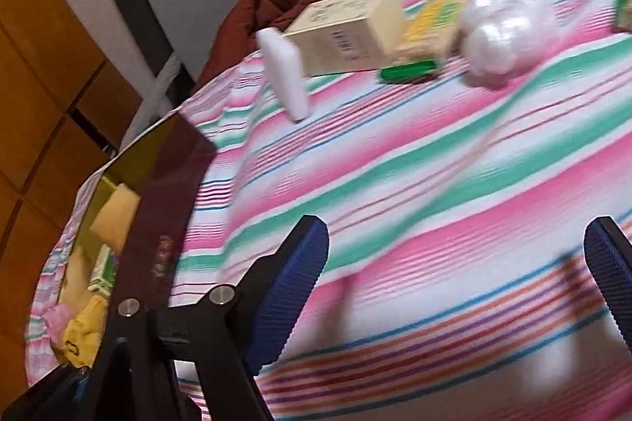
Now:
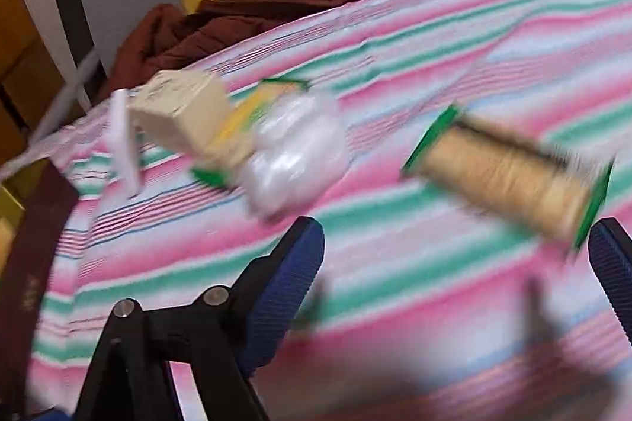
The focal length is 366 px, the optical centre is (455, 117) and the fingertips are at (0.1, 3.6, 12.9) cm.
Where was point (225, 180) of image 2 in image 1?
[434, 65]
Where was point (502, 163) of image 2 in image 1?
out of view
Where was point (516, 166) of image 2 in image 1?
out of view
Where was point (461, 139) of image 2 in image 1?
out of view
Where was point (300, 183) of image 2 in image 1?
[528, 42]
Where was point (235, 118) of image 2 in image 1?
[419, 22]
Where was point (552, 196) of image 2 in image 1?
out of view
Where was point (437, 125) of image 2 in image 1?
out of view
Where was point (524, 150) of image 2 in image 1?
out of view
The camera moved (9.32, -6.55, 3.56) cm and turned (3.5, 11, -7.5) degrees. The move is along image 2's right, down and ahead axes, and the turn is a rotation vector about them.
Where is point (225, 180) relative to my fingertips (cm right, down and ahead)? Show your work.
Match in image 1: (434, 65)
Lens distortion: too large to triangulate
Depth by eye ≈ 20.3 cm
Right of the camera ≈ -15.0 cm
Down from the camera ≈ 4.1 cm
From the fingertips = (right, down, depth) - fingertips = (-15.0, 4.1, 20.3) - (0.1, 3.6, 12.9) = (-15.1, 0.5, 7.4) cm
If I closed now, would that point be between the fingertips? no
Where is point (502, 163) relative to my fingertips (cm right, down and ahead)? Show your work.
Match in image 1: out of view, so can't triangulate
Depth by eye ≈ 18.1 cm
Right of the camera = (x - centre x) × depth / focal length = (502 - 455) × 18.1 / 366 = 2.3 cm
Down from the camera = (y - centre y) × depth / focal length = (163 - 117) × 18.1 / 366 = 2.3 cm
From the fingertips = (right, down, depth) - fingertips = (2.3, 2.3, 18.1) - (0.1, 3.6, 12.9) = (2.2, -1.3, 5.2) cm
If I closed now, would that point be between the fingertips? no
